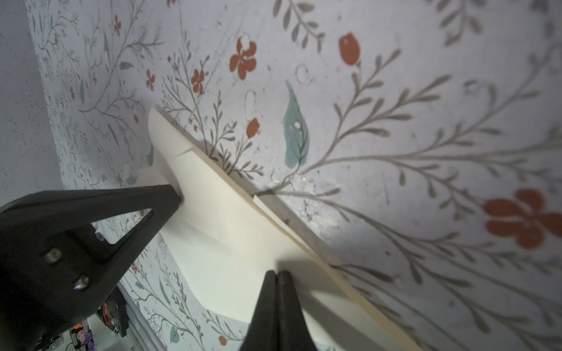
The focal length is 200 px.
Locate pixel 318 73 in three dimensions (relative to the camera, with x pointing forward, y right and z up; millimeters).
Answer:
(71, 14, 33)

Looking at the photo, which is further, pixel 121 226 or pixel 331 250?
pixel 121 226

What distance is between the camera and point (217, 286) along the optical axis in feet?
0.436

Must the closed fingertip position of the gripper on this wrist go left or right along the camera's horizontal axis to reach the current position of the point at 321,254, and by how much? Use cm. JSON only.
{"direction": "right", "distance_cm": 1.9}

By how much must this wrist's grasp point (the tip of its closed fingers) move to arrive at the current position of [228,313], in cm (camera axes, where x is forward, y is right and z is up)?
(3.7, -3.4, -3.9)

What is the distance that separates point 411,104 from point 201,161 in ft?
0.341

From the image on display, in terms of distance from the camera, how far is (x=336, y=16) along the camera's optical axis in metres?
0.064

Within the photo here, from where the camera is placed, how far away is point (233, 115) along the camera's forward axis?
0.099 m

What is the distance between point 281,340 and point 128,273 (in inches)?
11.68

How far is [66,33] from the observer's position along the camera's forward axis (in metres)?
0.241

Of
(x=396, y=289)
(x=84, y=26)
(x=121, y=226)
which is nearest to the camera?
(x=396, y=289)

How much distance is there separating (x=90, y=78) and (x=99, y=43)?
0.175ft

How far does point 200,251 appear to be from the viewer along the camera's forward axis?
0.137 m

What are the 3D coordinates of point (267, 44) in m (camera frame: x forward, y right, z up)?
(0.081, -0.005, 0.049)

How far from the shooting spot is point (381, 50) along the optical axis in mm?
59

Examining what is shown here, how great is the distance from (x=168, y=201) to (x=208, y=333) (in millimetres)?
106

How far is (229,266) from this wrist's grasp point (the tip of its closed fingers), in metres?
0.040

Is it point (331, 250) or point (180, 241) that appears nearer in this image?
point (331, 250)

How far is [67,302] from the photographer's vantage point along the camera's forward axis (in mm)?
106

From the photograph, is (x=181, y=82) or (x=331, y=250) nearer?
(x=331, y=250)

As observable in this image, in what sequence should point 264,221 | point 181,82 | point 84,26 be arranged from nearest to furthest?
point 264,221, point 181,82, point 84,26

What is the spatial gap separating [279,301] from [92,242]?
0.441 ft

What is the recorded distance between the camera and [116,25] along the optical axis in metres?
0.158

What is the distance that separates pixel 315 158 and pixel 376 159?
0.072 ft

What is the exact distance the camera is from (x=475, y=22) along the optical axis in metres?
0.047

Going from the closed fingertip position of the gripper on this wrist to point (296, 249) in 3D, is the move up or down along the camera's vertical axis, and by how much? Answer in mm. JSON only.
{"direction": "up", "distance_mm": 18}

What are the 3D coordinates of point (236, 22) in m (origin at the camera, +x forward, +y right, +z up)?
(0.088, -0.020, 0.063)
